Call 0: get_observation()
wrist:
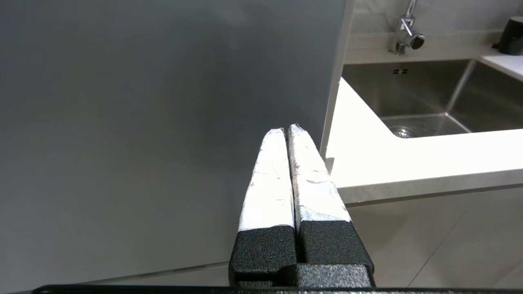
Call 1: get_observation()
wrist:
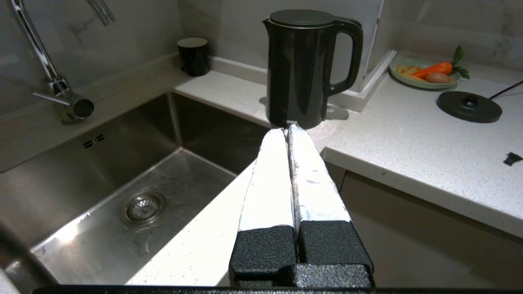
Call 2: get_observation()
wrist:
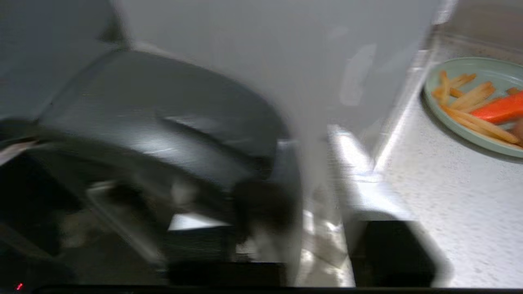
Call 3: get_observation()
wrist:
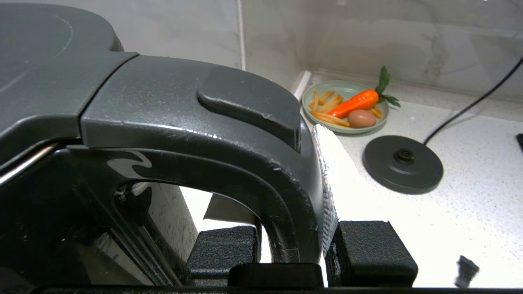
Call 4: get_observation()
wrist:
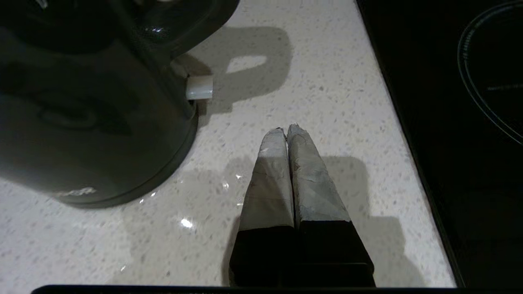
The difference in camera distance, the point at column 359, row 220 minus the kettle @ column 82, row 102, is 6.1 cm.
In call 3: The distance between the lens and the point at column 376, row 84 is 67.1 cm.
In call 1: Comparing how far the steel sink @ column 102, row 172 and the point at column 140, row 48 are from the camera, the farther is the point at column 140, row 48.
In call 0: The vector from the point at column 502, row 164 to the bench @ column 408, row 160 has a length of 14.9 cm.
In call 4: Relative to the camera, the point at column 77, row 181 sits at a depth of 15.4 cm.
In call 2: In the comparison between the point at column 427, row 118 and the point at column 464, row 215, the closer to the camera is the point at column 464, row 215.
